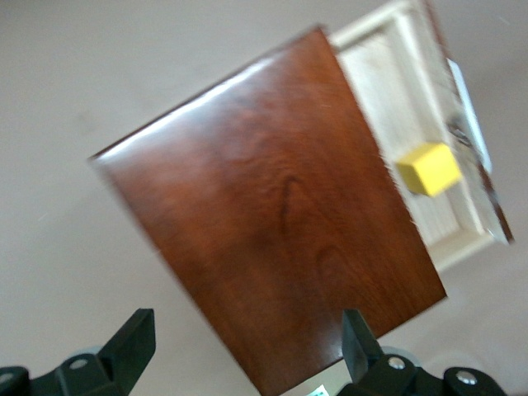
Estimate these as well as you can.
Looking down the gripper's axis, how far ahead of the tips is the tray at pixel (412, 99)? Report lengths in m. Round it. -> 0.26
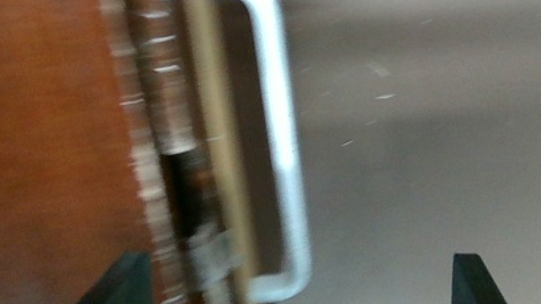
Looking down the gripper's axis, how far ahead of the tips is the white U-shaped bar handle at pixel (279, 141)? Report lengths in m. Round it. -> 0.08
